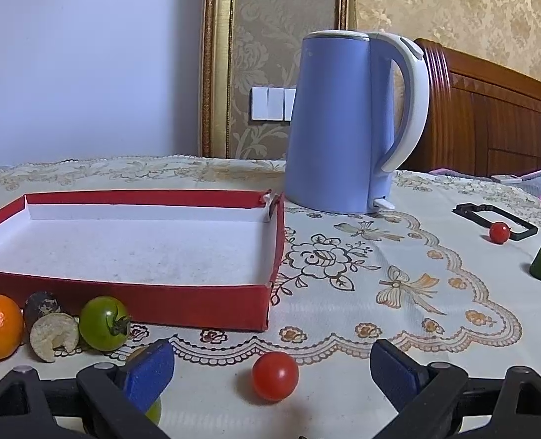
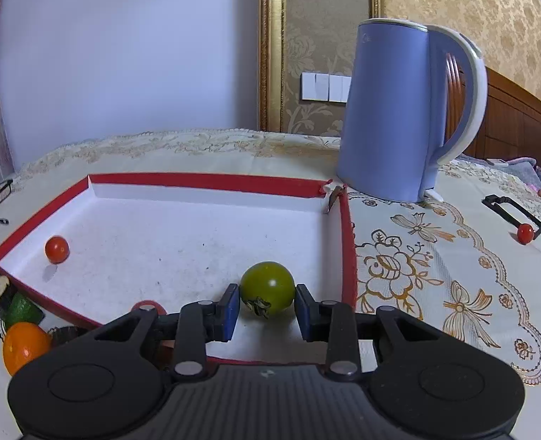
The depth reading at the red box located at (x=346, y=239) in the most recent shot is 7.4 inches.
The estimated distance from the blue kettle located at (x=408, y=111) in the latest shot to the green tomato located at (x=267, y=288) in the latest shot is 10.1 inches.
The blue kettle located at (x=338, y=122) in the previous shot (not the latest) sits 16.8 inches from the camera.
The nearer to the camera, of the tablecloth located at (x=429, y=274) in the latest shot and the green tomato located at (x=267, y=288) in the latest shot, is the green tomato.
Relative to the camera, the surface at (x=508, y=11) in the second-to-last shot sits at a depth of 41.1 inches.
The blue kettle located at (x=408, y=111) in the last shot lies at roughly 10.1 inches from the camera.
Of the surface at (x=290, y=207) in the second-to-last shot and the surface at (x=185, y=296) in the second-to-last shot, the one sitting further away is the surface at (x=290, y=207) in the second-to-last shot.
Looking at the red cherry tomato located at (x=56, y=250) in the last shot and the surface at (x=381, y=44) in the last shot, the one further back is the surface at (x=381, y=44) in the last shot.
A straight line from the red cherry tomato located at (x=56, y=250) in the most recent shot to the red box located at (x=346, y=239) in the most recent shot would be 9.9 inches long.
